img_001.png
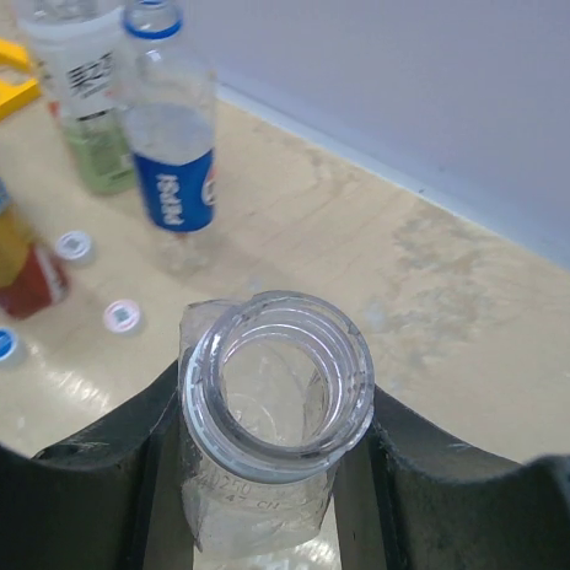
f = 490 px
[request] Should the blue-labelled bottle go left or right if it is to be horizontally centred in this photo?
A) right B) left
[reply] A) right
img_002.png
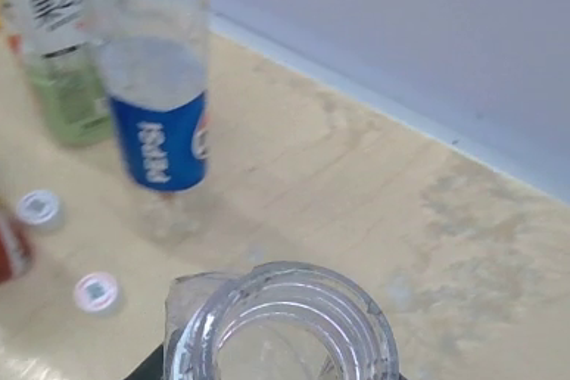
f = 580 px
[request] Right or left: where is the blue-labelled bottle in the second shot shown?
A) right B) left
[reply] B) left
